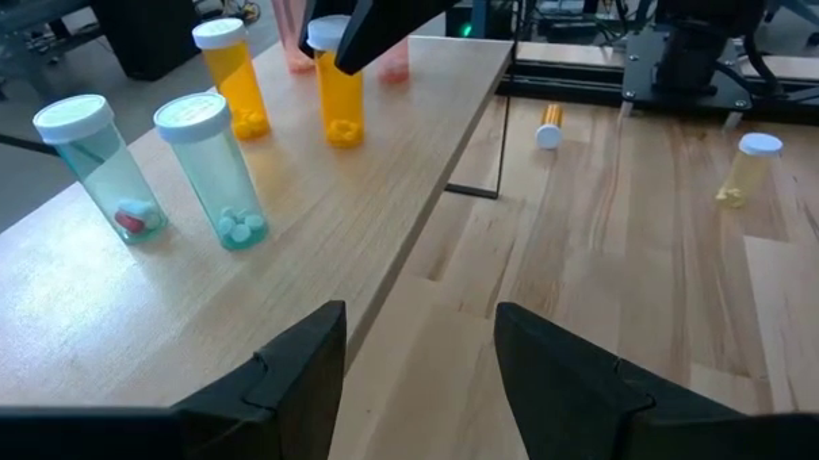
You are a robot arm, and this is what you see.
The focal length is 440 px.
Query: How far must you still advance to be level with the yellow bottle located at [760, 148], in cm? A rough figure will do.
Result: 26cm from the fingertips.
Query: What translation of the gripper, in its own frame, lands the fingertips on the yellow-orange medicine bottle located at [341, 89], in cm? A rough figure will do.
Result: It's 4cm to the left, 5cm up and 15cm forward.
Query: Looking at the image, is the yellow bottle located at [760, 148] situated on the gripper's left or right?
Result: Right!
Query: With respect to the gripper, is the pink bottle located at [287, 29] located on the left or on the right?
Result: The answer is left.
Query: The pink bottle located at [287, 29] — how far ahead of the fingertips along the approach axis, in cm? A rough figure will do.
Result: 25cm more.
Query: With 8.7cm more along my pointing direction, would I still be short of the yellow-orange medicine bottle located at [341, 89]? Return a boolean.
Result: true
